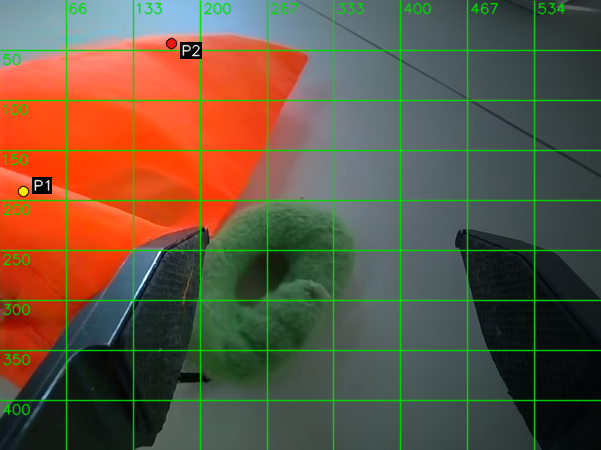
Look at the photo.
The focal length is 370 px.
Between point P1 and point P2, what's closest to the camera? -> Point P1, I think.
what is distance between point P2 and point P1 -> My estimate is 4.3 in.
